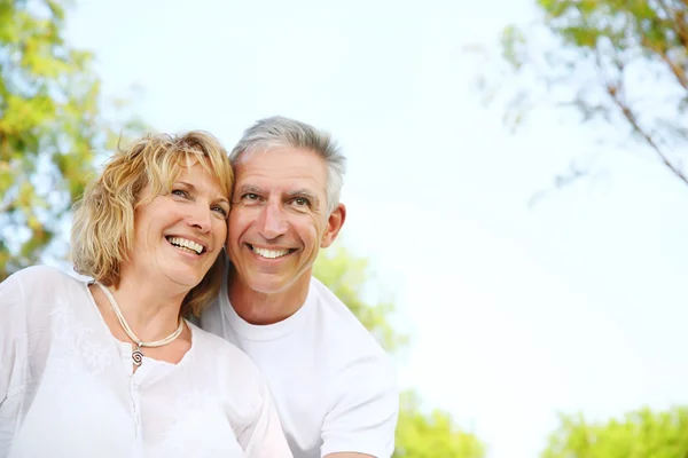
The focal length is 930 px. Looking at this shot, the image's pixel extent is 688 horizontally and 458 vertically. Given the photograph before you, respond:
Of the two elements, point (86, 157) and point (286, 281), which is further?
point (86, 157)

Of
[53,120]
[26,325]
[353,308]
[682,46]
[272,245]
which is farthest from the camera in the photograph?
[353,308]

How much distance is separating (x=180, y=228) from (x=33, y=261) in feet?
19.9

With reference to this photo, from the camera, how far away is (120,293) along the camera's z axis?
8.30 feet

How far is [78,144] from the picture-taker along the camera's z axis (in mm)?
8359

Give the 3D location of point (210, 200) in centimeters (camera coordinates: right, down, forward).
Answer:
(-37, -8, 259)

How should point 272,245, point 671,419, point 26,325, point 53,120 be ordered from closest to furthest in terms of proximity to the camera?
point 26,325, point 272,245, point 53,120, point 671,419

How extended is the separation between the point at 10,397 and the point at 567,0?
6065 millimetres

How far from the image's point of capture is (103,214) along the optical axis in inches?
99.7

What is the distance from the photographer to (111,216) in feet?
8.25

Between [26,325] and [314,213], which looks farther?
[314,213]

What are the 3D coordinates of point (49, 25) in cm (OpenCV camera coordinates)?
(-258, -178, 816)

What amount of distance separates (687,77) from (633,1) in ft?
2.64

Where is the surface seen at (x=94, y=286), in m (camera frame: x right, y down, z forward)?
(-0.69, 0.16, 2.56)

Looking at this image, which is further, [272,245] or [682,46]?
[682,46]

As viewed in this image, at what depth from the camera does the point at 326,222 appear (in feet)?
9.93

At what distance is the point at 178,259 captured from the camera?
8.11 feet

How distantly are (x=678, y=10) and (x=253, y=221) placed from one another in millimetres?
4905

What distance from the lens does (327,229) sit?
312cm

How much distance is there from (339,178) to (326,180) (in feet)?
0.40

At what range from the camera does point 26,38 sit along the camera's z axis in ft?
26.7

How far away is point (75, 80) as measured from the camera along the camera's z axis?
843 centimetres

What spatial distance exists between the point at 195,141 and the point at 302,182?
1.33 feet
